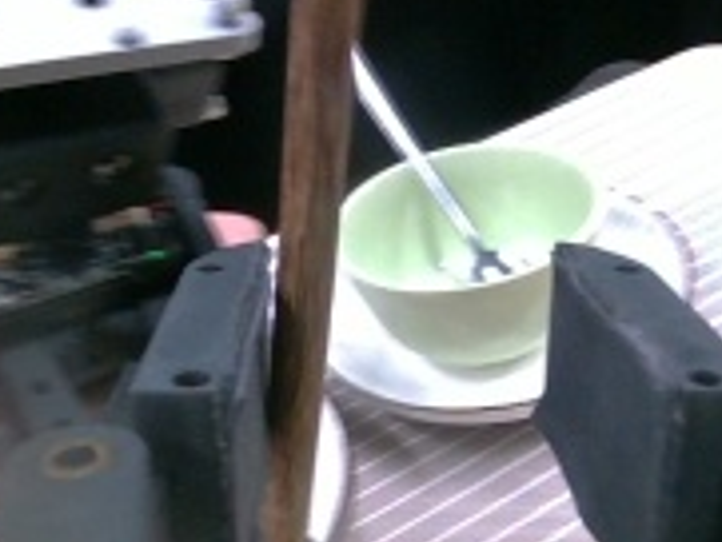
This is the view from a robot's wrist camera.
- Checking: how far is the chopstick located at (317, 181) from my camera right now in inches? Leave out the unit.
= 3.3
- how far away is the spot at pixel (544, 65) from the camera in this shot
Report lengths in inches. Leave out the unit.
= 68.9
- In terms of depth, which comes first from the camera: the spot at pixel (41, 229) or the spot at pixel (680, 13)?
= spot at pixel (41, 229)
